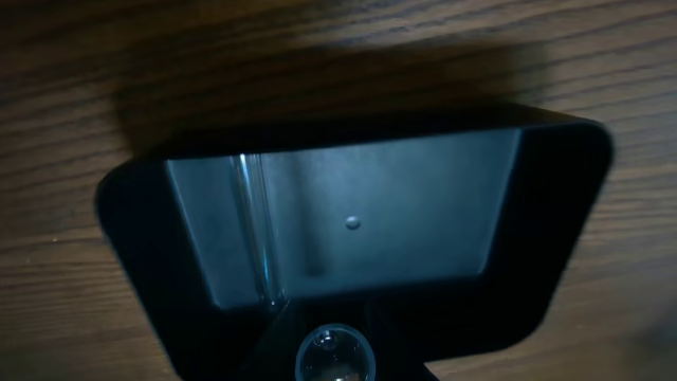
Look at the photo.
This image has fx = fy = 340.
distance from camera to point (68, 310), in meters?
0.186 meters
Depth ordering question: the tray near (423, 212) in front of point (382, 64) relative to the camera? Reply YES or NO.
NO
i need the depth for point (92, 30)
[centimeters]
12.1 centimeters
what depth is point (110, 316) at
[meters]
0.192 meters
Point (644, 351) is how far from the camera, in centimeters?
29.7 centimeters
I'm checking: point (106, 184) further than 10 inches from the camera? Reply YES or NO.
NO
